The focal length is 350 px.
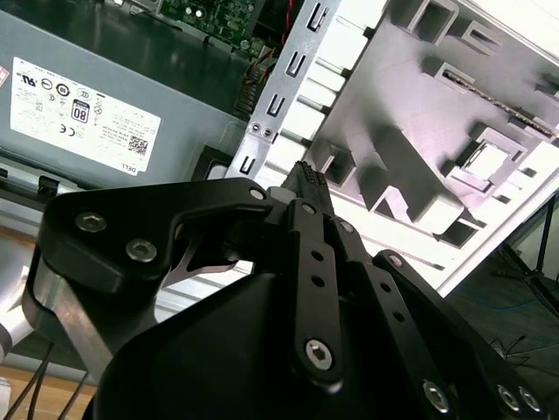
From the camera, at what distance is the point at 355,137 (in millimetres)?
361

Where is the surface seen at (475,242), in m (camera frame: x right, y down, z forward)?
(0.256, 0.045, 0.447)

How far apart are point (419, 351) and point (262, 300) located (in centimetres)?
3.6

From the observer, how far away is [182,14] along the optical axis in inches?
11.33

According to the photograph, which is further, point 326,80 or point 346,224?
point 326,80

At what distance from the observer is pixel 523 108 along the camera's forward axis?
34.3 centimetres

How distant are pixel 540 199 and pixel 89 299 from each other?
1.612 ft

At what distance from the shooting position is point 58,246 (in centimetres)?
7.1

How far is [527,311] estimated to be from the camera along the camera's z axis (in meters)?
1.776

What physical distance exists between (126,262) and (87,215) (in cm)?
1.6

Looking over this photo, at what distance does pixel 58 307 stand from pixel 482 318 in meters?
2.130

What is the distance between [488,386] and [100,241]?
9.2 centimetres

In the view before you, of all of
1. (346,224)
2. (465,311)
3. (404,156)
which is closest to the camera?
(346,224)

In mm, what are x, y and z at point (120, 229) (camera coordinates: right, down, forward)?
(-36, 5, 78)

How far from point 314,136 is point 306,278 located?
0.298 m

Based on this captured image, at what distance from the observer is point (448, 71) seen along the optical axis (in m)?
0.301

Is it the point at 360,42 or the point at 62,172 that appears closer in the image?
the point at 62,172

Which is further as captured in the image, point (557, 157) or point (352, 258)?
point (557, 157)

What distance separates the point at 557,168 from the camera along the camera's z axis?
0.389 meters

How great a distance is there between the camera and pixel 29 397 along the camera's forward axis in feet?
1.522

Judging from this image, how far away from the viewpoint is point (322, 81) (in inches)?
13.20

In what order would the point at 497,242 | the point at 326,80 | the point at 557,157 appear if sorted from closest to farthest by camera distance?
1. the point at 326,80
2. the point at 557,157
3. the point at 497,242

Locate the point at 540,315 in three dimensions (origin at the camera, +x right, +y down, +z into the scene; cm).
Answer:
(138.0, 56.6, 180.3)
